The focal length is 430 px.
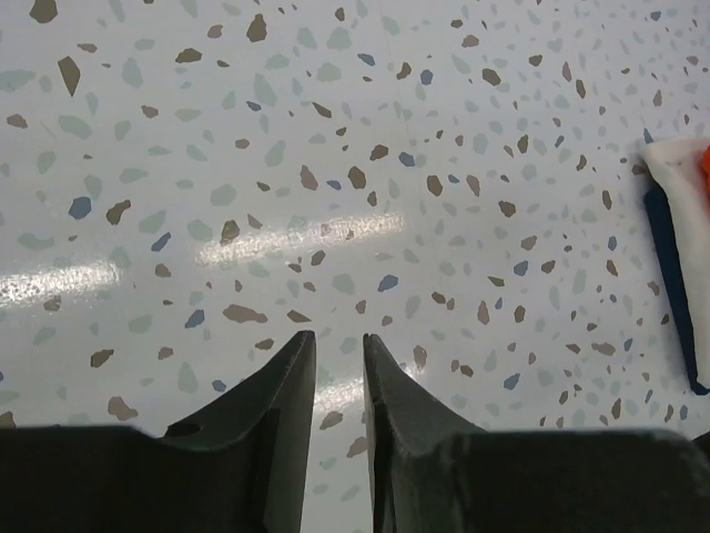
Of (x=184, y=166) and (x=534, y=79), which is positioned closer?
(x=184, y=166)

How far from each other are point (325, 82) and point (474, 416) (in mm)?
303

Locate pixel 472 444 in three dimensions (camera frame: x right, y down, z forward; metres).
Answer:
(0.009, 0.014, 0.035)

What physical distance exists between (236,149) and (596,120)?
1.210 ft

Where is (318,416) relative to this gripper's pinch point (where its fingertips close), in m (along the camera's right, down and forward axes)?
(-0.024, 0.084, 0.172)

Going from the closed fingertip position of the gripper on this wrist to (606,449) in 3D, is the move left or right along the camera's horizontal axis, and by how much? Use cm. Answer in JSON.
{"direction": "right", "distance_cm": 2.7}

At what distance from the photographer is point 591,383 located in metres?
0.413

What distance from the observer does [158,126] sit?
302 mm

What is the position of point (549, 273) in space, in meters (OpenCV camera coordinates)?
(0.178, 0.003, 0.408)

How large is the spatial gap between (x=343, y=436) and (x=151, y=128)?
263 millimetres

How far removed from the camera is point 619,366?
0.426 meters

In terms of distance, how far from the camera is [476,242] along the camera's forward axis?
0.383 m

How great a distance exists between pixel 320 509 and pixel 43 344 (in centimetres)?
21.7

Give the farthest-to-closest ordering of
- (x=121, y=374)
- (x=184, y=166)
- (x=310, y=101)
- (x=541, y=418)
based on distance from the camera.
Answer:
1. (x=541, y=418)
2. (x=310, y=101)
3. (x=184, y=166)
4. (x=121, y=374)

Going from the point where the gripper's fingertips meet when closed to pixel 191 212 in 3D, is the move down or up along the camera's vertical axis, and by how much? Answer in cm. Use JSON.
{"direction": "up", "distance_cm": 6.5}

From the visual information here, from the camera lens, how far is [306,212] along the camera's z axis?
1.092ft

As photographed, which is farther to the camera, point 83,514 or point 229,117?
point 229,117

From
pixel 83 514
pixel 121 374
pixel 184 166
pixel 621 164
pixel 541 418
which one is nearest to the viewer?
pixel 83 514

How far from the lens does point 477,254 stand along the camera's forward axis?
15.06 inches

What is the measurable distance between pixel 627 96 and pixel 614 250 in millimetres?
177

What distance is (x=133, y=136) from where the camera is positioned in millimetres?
296

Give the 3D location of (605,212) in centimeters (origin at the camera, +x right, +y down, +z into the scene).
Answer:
(25.0, -5.9, 44.1)

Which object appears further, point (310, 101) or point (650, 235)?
point (650, 235)

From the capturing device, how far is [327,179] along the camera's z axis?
13.44 inches

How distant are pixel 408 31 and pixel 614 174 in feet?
0.851

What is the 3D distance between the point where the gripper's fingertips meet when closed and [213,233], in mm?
194

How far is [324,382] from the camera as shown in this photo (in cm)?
32.5
